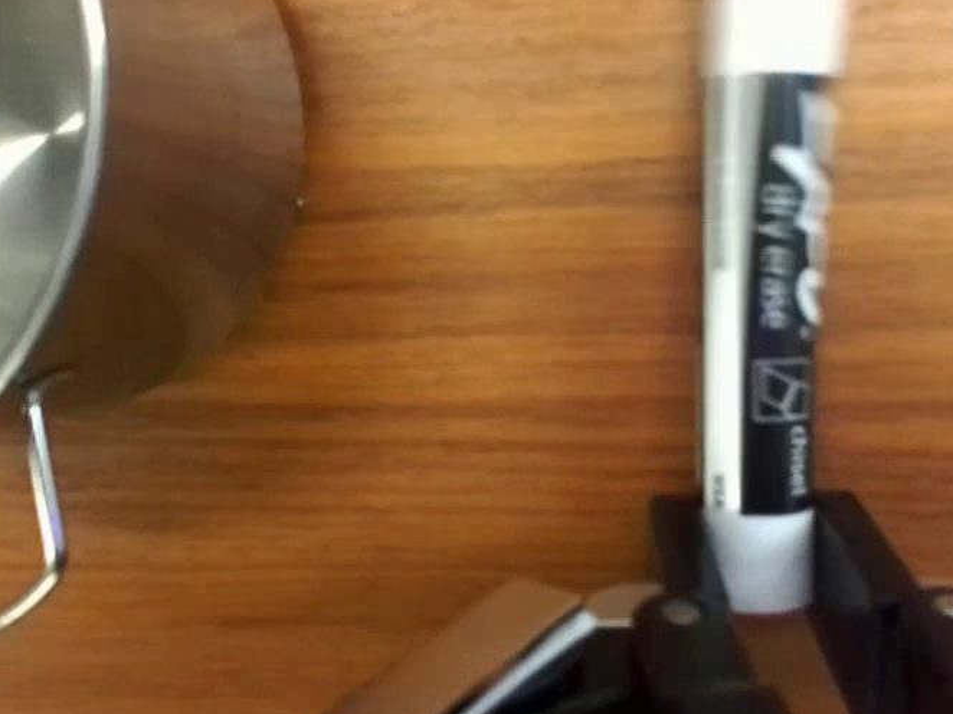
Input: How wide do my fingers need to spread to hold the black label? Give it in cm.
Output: 1.1 centimetres, roughly.
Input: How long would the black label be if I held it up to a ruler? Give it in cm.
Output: 6.3 centimetres.
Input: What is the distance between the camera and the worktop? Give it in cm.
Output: About 17.5 centimetres from the camera.
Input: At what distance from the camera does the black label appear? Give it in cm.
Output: Roughly 15.2 centimetres.
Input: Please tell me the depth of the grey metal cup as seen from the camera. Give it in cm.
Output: 12.4 centimetres or so.
